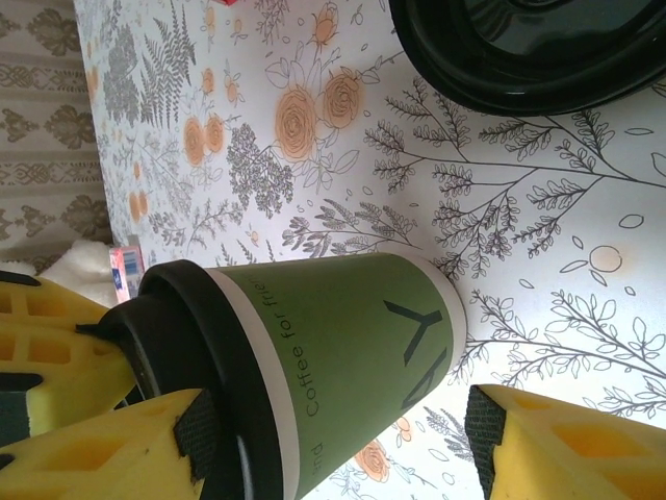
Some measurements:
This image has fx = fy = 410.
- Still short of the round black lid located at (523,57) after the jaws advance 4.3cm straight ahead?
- Yes
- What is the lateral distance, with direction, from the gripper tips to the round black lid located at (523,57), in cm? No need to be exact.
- 5cm to the right
